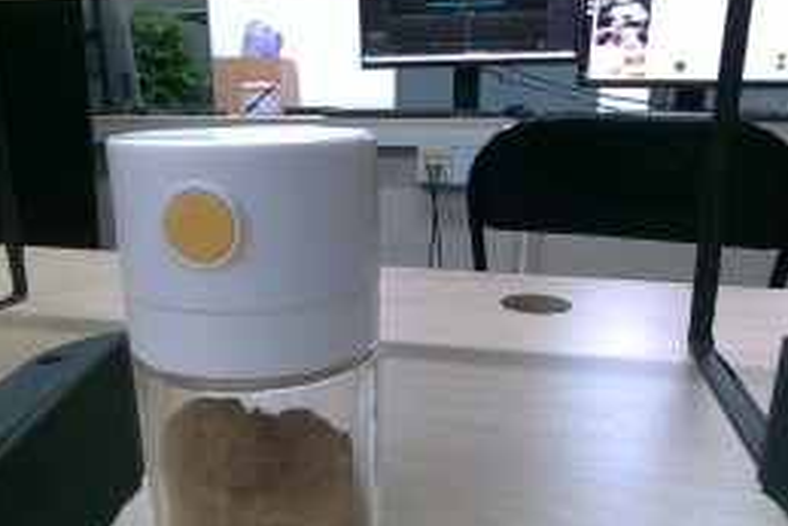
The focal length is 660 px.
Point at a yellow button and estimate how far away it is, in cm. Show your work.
Location: (199, 220)
Edge pixels: (200, 190), (200, 263)
Span in pixels = 263 - 190 = 73 px
True span: about 1.4 cm
Distance from the camera = focal length * true span / span in pixels = 660 * 1.4 / 73 = 12.7 cm
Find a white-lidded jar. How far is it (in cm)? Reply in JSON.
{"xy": [247, 238], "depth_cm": 12.8}
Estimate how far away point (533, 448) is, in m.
0.275
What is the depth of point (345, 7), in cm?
439.8
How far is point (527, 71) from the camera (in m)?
1.883
